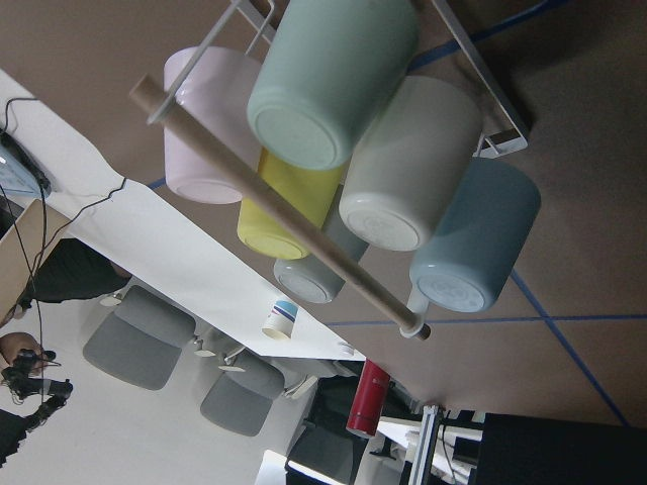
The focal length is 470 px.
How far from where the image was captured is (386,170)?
253 mm

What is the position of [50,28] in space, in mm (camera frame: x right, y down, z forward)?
(-272, -215, 464)

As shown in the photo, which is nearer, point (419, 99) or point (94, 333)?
point (419, 99)

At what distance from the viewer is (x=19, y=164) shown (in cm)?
92.3

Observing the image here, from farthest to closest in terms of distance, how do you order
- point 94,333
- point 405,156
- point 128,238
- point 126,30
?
point 94,333 → point 128,238 → point 126,30 → point 405,156

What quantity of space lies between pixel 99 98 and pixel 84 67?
4.2 centimetres

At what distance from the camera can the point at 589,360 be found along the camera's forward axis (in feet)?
2.162

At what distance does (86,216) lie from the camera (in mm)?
1101

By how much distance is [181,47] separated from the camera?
42.7cm

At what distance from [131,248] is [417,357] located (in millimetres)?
745

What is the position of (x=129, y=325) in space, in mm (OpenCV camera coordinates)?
(-1006, 418, 2437)

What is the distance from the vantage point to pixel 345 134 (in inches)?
8.86

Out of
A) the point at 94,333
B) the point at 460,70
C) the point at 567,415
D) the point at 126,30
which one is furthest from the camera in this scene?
the point at 94,333

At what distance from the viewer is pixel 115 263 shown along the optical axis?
131.7 cm

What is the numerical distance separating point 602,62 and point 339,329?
0.653 m

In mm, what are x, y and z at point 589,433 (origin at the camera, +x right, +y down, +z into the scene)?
(517, 367, 910)

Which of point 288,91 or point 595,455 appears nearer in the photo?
point 288,91

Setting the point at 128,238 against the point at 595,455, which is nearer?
the point at 595,455

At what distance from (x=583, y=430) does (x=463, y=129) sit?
894 millimetres

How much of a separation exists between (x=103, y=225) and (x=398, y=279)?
30.98 inches

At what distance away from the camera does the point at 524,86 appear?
34.7 centimetres

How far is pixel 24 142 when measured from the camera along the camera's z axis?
901 mm

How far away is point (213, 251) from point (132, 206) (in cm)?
18.8
